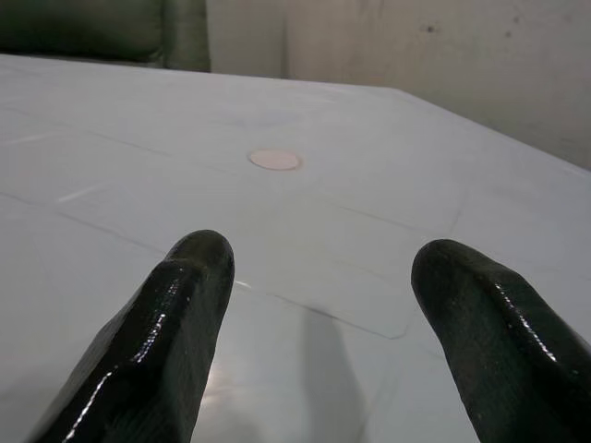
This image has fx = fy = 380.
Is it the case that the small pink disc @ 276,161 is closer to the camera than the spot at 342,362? No.
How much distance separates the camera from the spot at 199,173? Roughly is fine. 345 millimeters.
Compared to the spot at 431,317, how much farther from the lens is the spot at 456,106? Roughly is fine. 771 millimeters.
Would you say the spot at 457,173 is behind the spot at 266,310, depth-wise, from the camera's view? Yes.
